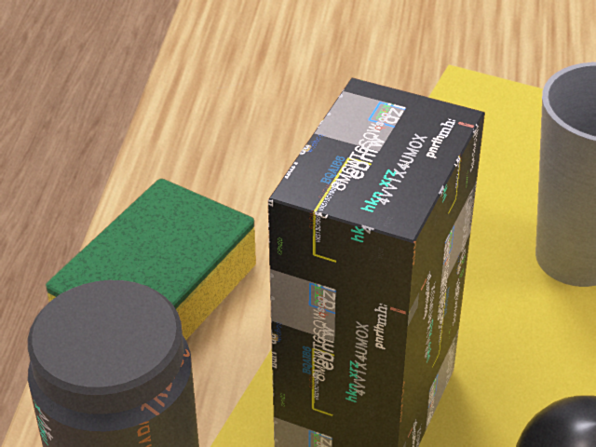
[request] ok so the sponge at (x=169, y=251) and the box at (x=371, y=268), which one is further away from the camera in this shot
[reply] The sponge
[request] The sponge at (x=169, y=251) and pixel (x=16, y=5): distance, in inches?
[reply] 70.0 in
[request] camera to pixel (x=582, y=195) longer than camera to the jar at (x=112, y=370)? Reply YES or NO.
[reply] YES
[request] In this picture, how far from the camera is pixel (x=16, y=5), in inches?
[reply] 92.4 in
